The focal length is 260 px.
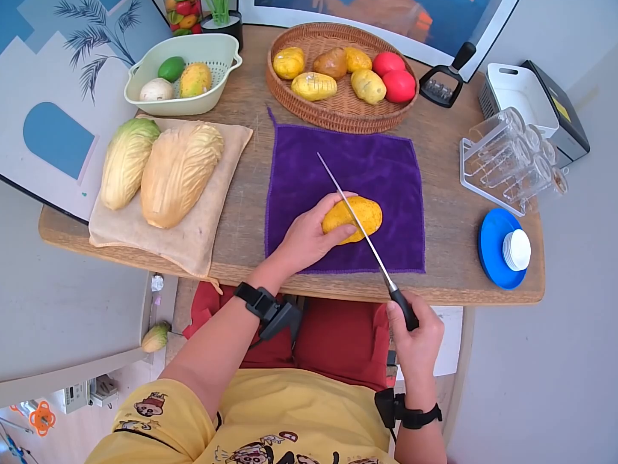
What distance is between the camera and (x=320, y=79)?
1.452 feet

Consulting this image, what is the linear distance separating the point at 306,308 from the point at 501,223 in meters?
0.478

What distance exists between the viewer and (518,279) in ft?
1.449

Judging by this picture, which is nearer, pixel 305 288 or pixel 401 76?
pixel 305 288

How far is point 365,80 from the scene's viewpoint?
0.456 metres

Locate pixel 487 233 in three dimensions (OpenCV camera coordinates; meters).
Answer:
(0.377, 0.002, 0.464)

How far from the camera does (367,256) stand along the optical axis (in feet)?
1.403

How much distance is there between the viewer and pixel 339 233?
1.142 feet

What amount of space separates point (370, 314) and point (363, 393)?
0.157 m

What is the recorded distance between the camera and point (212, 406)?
0.253 meters

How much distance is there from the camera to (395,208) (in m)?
0.455

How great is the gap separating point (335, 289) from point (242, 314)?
0.159 m

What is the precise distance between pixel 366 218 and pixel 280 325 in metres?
0.196

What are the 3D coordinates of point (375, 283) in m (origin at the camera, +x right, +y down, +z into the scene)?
(0.111, 0.086, 0.424)

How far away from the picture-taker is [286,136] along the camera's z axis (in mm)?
466

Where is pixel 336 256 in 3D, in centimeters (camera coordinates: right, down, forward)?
(4.3, 3.8, 41.8)

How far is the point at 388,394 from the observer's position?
1.093 ft

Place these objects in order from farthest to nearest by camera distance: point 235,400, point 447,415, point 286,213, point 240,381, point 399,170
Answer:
point 447,415 > point 399,170 > point 286,213 > point 240,381 > point 235,400

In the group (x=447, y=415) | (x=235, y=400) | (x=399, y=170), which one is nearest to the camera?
(x=235, y=400)

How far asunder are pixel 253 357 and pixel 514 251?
55.2 cm

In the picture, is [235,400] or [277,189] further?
[277,189]

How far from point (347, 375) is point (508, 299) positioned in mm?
392

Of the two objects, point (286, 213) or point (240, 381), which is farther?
point (286, 213)
